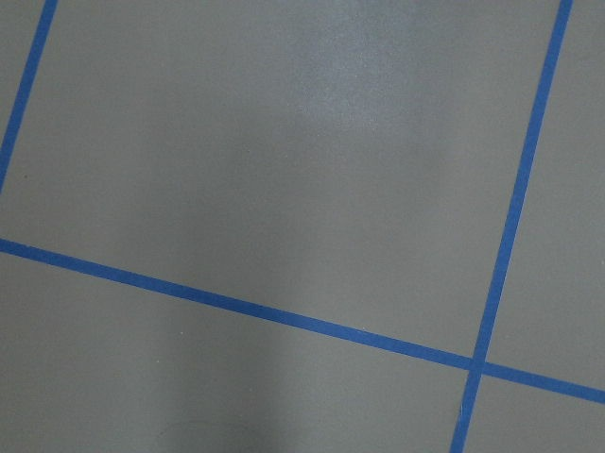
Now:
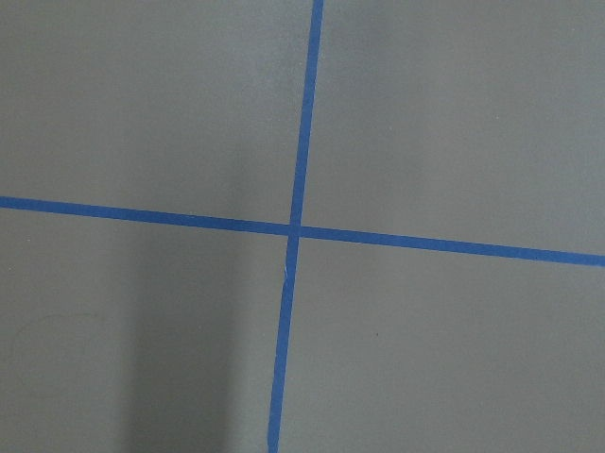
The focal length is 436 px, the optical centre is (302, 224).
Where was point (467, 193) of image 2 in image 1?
out of view
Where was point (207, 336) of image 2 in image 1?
out of view
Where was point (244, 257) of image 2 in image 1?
[416, 387]
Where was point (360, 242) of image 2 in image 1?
[550, 390]
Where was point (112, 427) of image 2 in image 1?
out of view
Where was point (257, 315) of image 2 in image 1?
out of view
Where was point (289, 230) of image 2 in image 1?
[471, 365]
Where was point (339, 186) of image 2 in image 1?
[536, 322]
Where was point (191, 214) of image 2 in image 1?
[363, 330]
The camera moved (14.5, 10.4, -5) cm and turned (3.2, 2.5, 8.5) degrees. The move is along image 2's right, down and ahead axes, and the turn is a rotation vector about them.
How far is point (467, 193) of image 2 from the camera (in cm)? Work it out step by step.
Same point in image 1: out of view, so can't triangulate
Depth by eye ≈ 39.7 cm
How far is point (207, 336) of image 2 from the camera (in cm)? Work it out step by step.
Same point in image 1: out of view, so can't triangulate
Depth by eye ≈ 37.8 cm
